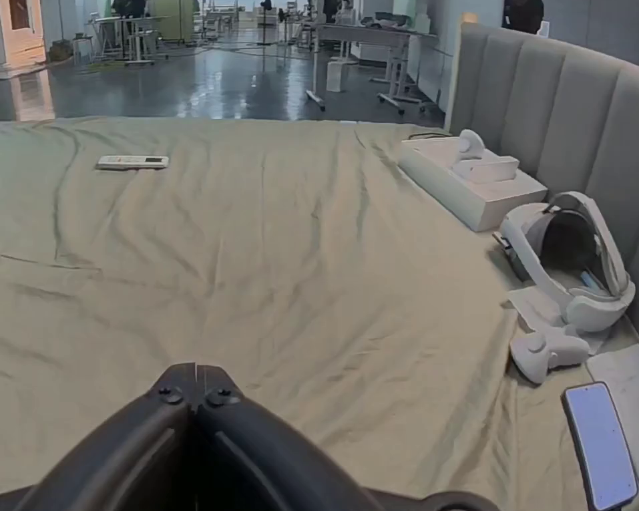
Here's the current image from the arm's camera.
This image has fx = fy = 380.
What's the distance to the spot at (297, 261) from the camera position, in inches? 21.6 inches.
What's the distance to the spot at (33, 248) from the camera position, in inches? 18.0 inches.
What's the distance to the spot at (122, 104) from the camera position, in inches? 119.6 inches.
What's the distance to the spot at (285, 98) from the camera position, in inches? 136.7 inches.
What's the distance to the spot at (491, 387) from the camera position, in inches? 16.1 inches.
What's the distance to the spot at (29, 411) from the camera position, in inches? 10.7 inches.
